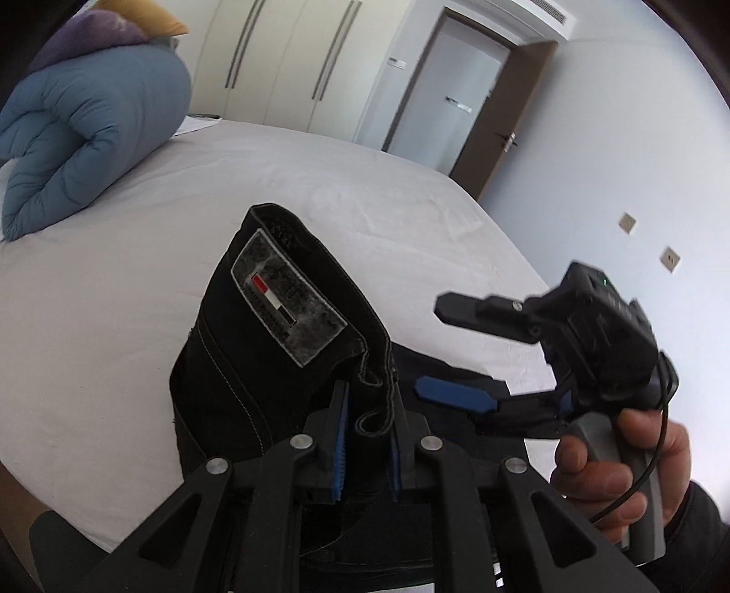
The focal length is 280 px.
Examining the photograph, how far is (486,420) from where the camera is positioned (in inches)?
6.88

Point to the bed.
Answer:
[137, 282]

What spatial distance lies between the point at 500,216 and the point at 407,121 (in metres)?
1.517

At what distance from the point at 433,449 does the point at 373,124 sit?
3204 mm

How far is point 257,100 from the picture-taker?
2.197m

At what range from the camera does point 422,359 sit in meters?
0.340

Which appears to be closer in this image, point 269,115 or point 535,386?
point 535,386

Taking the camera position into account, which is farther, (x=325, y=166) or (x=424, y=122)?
(x=424, y=122)

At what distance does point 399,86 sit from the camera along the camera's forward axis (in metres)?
2.235

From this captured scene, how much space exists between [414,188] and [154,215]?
77.3cm

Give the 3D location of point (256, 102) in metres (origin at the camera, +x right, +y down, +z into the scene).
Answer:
(-1.103, -2.206, 2.210)

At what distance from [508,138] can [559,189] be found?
0.742 m

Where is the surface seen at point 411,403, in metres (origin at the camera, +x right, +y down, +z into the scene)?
(0.046, 0.085, 0.249)

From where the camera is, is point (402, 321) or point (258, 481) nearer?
point (258, 481)

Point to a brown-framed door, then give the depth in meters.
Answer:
[515,108], 1.787 meters

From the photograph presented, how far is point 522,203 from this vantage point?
1.965 metres

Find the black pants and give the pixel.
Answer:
(283, 347)

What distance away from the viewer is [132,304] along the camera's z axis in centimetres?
24.4

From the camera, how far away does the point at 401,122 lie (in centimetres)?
261.2

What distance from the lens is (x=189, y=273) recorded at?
312 millimetres
